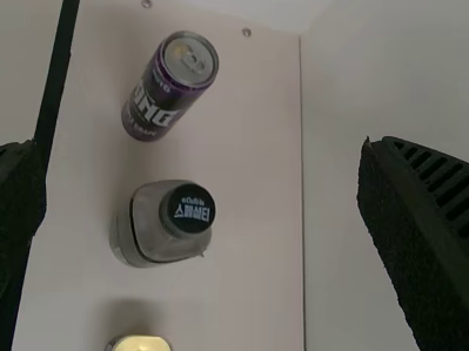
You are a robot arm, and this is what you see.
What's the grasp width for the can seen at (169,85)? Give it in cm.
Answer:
approximately 5.3 centimeters
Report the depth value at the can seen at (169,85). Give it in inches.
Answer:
approximately 15.7 inches
